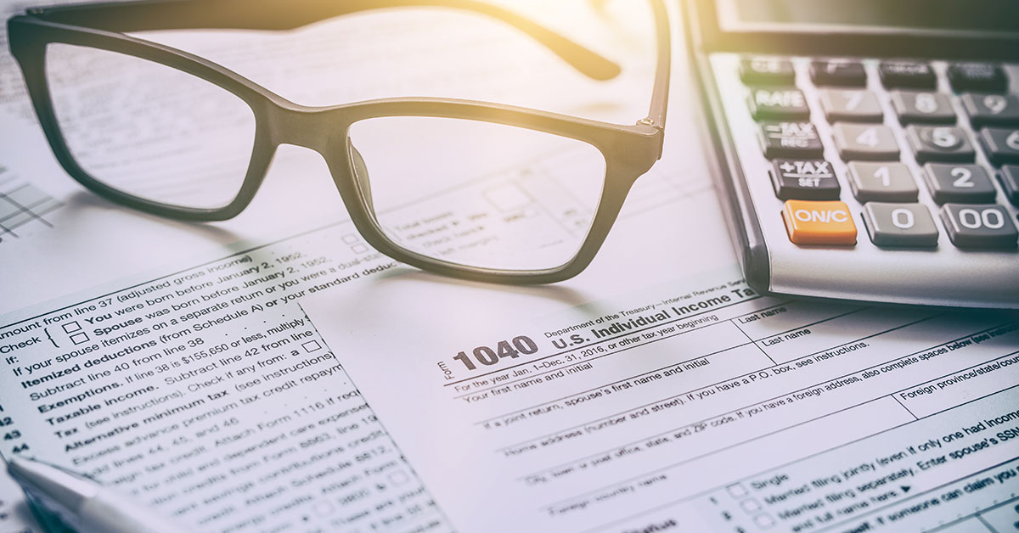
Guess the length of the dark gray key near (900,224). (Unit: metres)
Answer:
Around 0.015 meters
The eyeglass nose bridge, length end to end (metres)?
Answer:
Around 0.016 meters
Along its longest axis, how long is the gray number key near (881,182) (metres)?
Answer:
Around 0.015 meters
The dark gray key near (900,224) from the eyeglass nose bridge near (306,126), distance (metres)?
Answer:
Around 0.120 meters
